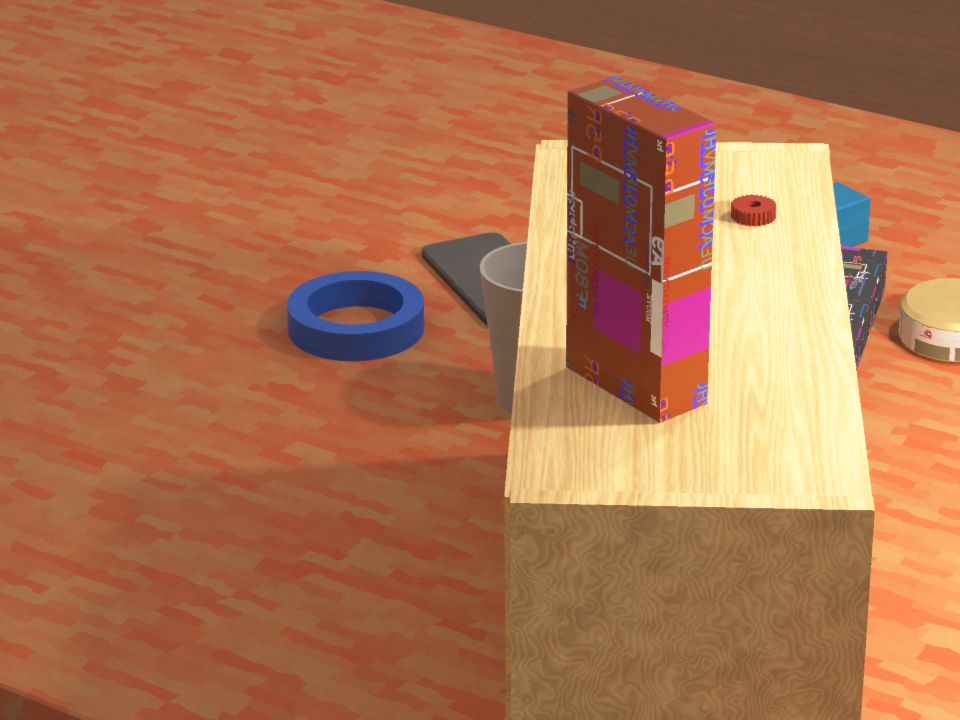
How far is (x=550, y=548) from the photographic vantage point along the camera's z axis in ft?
5.109

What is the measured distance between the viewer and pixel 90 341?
2.239m

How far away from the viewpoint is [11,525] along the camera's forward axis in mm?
2000

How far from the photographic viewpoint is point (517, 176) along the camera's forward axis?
8.203ft

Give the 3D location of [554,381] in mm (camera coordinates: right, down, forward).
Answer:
(43, 13, 1664)

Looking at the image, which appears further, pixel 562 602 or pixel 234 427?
pixel 234 427

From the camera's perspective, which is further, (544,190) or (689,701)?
(544,190)

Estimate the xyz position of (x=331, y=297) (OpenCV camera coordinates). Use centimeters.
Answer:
(-11.8, -5.0, 227.6)

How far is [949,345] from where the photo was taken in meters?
2.182

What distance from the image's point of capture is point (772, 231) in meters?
1.835

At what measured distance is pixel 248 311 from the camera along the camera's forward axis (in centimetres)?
228.1

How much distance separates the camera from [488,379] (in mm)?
2179

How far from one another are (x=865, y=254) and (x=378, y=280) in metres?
0.389

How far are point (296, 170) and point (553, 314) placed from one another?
2.680ft

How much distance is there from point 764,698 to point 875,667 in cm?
26.0

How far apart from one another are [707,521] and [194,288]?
0.863 meters

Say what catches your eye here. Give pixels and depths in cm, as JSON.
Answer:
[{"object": "gear", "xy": [753, 210], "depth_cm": 184.2}]

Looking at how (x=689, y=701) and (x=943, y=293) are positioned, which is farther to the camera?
(x=943, y=293)
